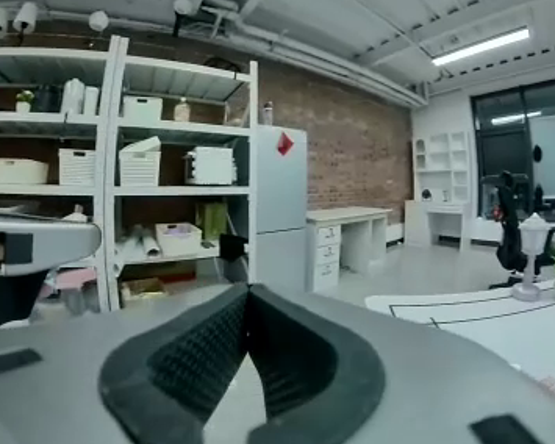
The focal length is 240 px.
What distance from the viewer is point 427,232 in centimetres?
353.5

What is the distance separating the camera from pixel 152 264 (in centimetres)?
182.3

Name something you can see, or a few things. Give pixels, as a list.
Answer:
- table (505, 318)

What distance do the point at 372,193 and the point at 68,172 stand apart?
354.0cm

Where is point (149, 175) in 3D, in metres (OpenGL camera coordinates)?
(-0.770, 0.256, -1.268)

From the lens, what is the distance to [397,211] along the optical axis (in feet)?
12.569

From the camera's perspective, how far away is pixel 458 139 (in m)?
3.160

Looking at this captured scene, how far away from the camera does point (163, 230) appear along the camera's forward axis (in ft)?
4.969

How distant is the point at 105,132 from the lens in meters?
1.060

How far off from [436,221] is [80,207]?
4.606 metres

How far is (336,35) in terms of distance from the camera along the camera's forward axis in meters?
2.221

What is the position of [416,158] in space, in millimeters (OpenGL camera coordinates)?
(2458, 1009, -3750)

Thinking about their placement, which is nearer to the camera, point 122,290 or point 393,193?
point 122,290

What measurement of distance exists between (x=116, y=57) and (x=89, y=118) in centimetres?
41.9

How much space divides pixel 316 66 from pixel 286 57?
1.369 ft

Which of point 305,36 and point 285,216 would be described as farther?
point 305,36

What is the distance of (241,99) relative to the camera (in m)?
2.065
